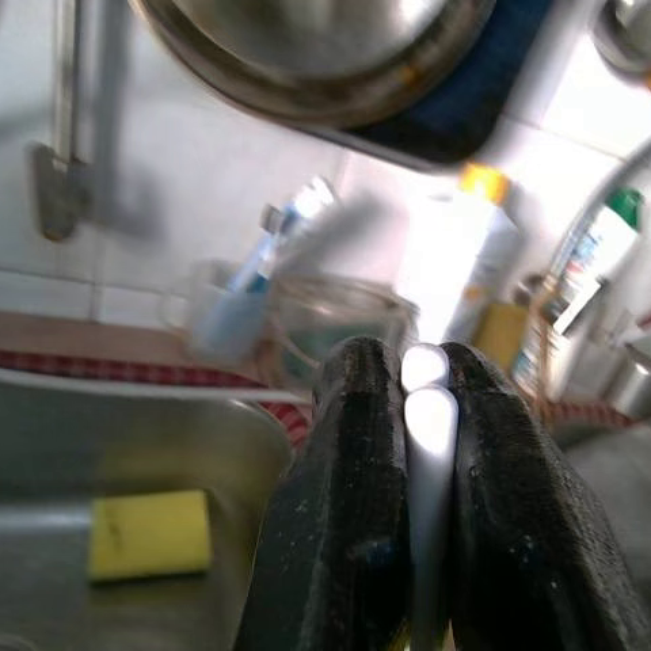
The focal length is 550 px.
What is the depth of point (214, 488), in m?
0.50
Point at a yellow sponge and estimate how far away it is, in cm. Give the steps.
Position in the image: (144, 535)
Opposite edges: (144, 496), (151, 575)
Size in the image = sqrt((151 - 144)^2 + (575 - 496)^2) = 79 px
Real size ≈ 6.6 cm
Distance = focal length * real size / size in the image = 550 * 6.6 / 79 = 45.9 cm
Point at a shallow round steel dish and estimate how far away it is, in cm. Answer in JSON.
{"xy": [328, 64], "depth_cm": 37.3}
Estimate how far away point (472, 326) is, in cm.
52.6
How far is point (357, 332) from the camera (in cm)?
44.4
